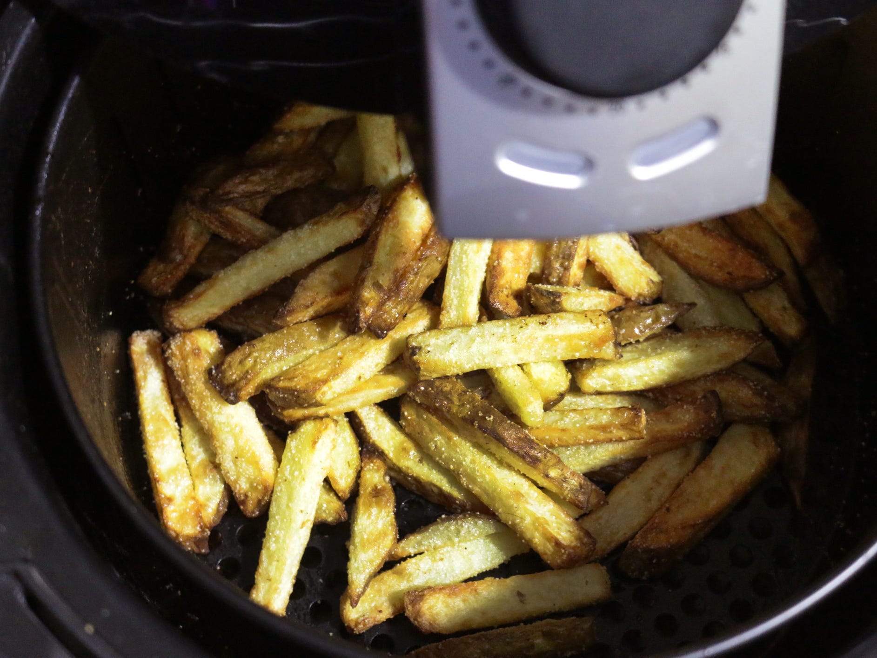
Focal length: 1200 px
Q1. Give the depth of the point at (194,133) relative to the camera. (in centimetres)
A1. 37.5

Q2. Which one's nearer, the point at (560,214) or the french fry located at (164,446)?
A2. point at (560,214)

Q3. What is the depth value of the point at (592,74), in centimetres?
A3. 22.7

